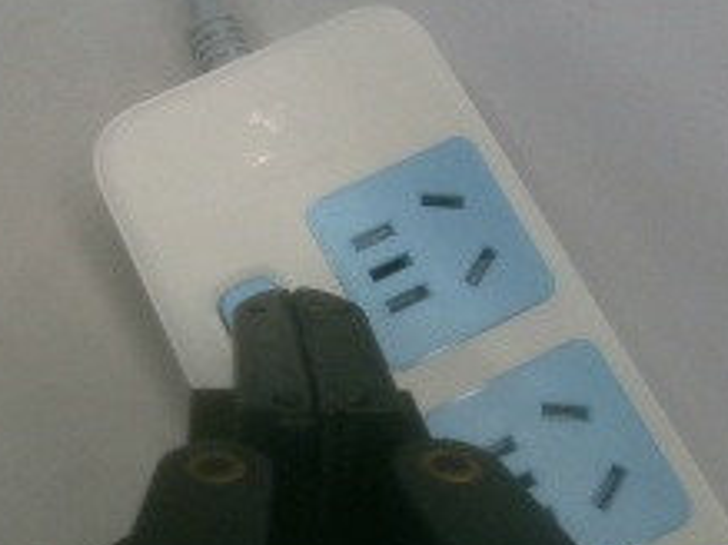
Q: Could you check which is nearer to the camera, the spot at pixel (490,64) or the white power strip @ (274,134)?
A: white power strip @ (274,134)
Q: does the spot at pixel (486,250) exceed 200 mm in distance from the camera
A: No.
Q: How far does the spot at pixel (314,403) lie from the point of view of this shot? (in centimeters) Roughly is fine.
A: 8
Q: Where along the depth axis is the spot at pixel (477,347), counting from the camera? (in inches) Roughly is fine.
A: 5
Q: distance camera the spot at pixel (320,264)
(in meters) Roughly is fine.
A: 0.13
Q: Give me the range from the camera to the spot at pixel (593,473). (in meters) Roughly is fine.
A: 0.13
